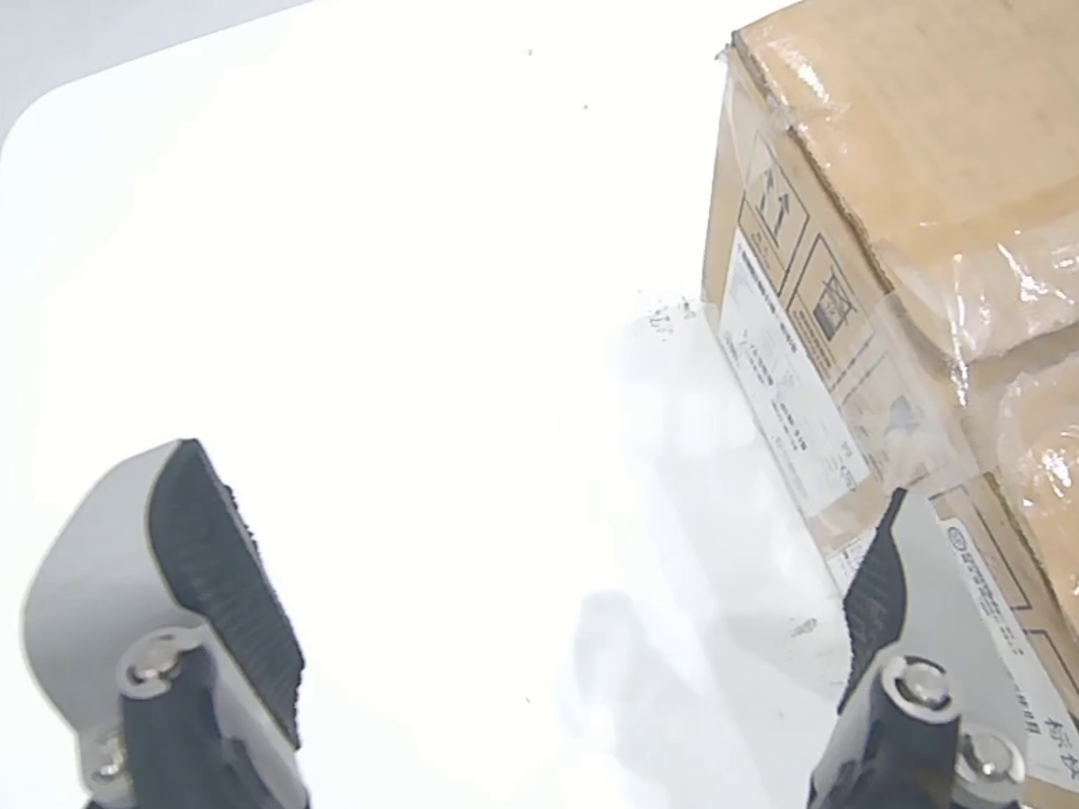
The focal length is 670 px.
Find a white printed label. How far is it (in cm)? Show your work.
Position in the image: (798, 419)
Edges: (726, 285), (839, 497)
Size in the image = sqrt((839 - 726)**2 + (497 - 285)**2) = 240 px
Actual size ~ 10.0 cm
Distance = focal length * actual size / size in the image = 670 * 10.0 / 240 = 27.9 cm
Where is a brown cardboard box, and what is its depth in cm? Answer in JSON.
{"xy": [990, 164], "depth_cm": 16.2}
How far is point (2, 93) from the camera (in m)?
1.25
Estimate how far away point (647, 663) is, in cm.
30.9
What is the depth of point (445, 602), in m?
0.33
